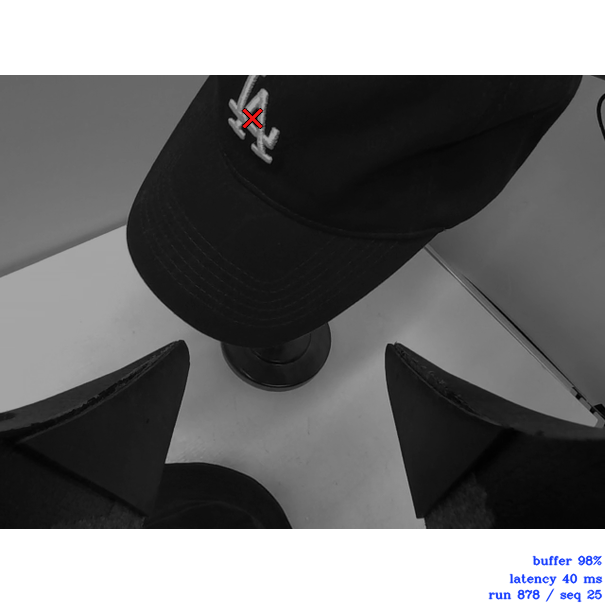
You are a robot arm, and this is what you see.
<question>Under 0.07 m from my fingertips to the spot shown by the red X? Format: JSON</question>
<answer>{"value": false}</answer>
